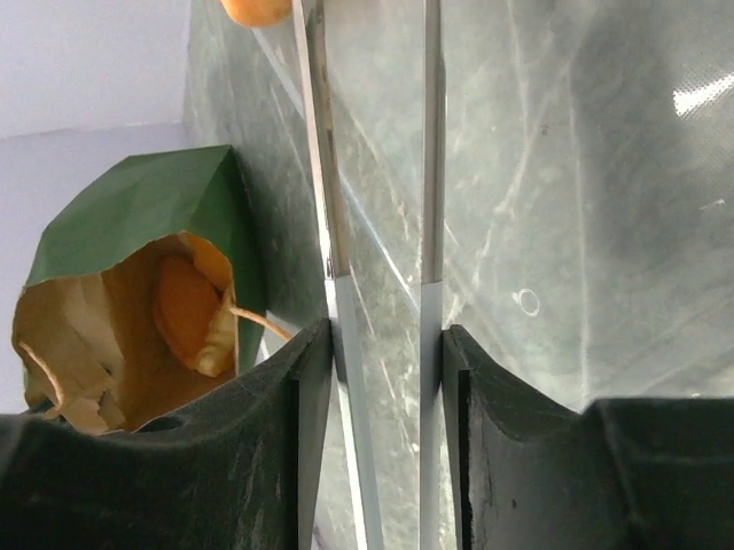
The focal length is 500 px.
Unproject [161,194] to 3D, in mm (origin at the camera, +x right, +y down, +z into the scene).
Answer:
(-158, -63, 399)

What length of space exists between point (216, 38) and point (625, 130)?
1.473 feet

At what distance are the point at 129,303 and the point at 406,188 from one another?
0.303 m

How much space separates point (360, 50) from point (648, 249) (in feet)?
0.568

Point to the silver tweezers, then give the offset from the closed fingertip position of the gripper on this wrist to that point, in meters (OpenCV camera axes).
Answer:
(431, 172), offset (0.013, -0.050, 0.005)

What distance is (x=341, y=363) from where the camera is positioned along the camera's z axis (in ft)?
0.460

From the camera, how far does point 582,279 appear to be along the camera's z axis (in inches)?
6.26

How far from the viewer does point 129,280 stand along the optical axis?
17.44 inches

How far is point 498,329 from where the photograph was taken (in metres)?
0.210

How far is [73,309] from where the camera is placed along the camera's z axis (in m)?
0.387

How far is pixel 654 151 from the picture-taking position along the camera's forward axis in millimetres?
124

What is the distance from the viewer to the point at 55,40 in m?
0.535

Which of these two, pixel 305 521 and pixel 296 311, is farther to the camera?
pixel 296 311

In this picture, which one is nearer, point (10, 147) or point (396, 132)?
point (396, 132)

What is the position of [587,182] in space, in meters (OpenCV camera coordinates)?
(0.067, -0.028, 0.146)

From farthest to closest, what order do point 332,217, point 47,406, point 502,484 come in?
point 47,406 > point 332,217 > point 502,484

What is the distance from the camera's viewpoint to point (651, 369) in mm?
144

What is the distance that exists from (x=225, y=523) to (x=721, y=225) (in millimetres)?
123
